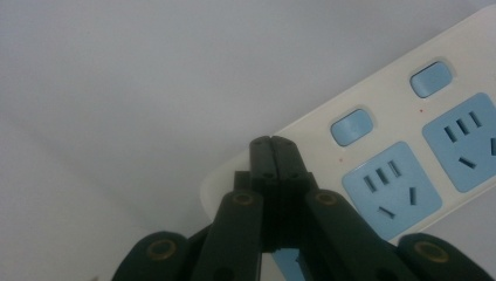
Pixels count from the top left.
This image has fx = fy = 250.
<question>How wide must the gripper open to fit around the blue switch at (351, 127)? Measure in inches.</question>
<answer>0.4 inches</answer>
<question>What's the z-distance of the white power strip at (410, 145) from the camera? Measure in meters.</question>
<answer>0.112 meters</answer>
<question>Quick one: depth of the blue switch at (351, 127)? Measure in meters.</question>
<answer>0.113 meters</answer>
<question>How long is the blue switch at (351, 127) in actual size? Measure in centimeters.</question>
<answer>2.0 centimeters</answer>
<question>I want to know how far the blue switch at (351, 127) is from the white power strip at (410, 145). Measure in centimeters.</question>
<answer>2.7 centimeters</answer>
